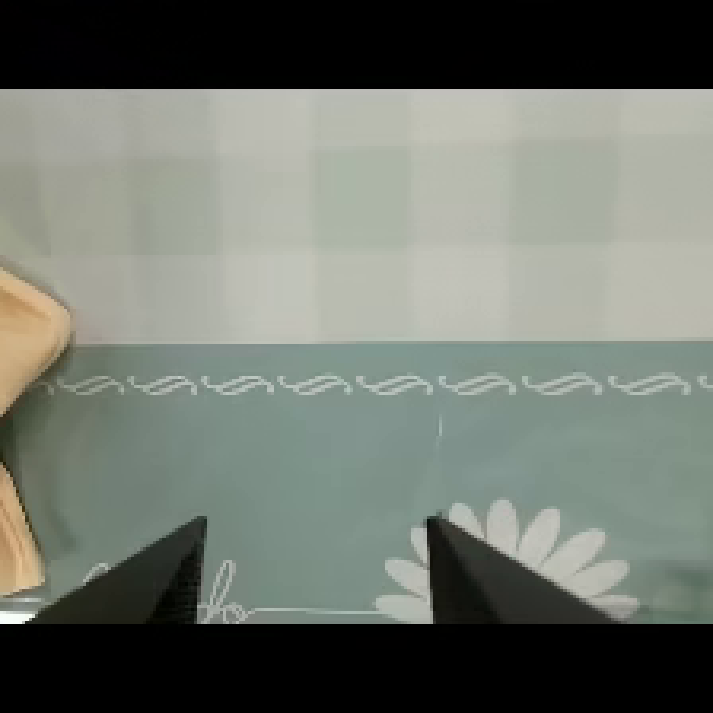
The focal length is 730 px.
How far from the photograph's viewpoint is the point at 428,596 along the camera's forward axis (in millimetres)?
352

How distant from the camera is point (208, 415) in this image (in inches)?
13.44

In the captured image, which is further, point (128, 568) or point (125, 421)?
point (125, 421)

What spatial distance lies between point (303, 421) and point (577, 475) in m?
0.125

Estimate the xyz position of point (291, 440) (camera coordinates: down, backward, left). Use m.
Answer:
(0.021, -0.339, 0.008)

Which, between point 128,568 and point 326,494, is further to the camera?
point 326,494

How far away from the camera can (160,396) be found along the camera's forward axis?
0.342m

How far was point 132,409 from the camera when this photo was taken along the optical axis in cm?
34.5

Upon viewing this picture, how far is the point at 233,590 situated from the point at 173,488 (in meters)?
0.060

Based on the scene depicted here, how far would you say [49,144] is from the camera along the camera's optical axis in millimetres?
315

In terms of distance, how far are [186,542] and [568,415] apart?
0.207 m

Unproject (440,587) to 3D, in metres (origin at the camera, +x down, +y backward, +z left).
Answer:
(0.047, -0.181, -0.033)

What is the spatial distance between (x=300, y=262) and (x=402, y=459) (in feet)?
0.330

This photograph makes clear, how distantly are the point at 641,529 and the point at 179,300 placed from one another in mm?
232

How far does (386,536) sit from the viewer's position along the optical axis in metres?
0.346

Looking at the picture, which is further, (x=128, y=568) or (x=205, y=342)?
(x=205, y=342)

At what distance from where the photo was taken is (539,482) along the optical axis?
0.329 meters

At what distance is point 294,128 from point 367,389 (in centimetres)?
11.5

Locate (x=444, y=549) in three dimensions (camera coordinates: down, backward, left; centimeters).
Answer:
(3.7, -17.7, -3.3)

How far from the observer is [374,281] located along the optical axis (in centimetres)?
31.4

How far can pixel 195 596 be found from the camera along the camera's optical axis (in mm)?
184
